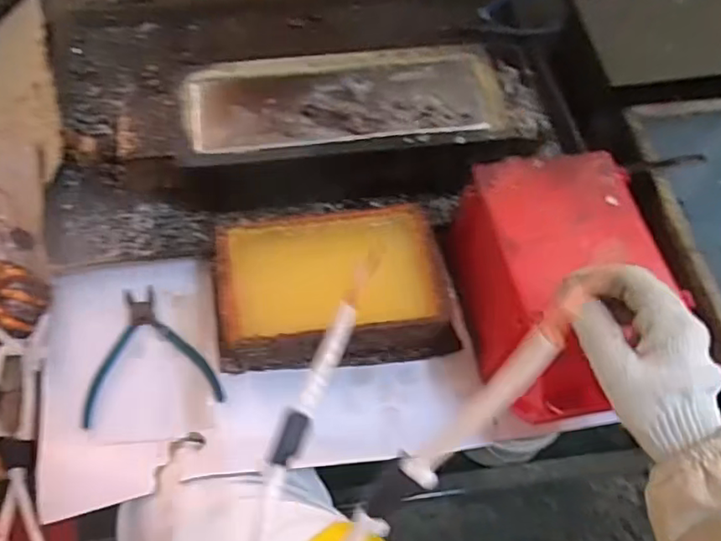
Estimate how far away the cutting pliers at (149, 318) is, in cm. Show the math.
Edges: (86, 393), (225, 394)
Actual size across the line of sight ≈ 13.4 cm
Size in pixels = √((225 - 86)² + (394 - 393)²) = 139 px
Focal length ≈ 600 px
Depth = focal length · actual size / size in pixels = 600 · 13.4 / 139 = 57.8 cm
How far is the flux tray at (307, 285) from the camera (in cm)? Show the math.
Edges: (215, 301), (447, 278)
Actual size across the line of sight ≈ 22.2 cm
Size in pixels = √((447 - 215)² + (301 - 278)²) = 233 px
Depth = focal length · actual size / size in pixels = 600 · 22.2 / 233 = 57.2 cm
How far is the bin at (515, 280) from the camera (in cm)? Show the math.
Edges: (561, 155), (561, 420)
Actual size across the line of sight ≈ 23.9 cm
Size in pixels = 420 - 155 = 265 px
Depth = focal length · actual size / size in pixels = 600 · 23.9 / 265 = 54.1 cm
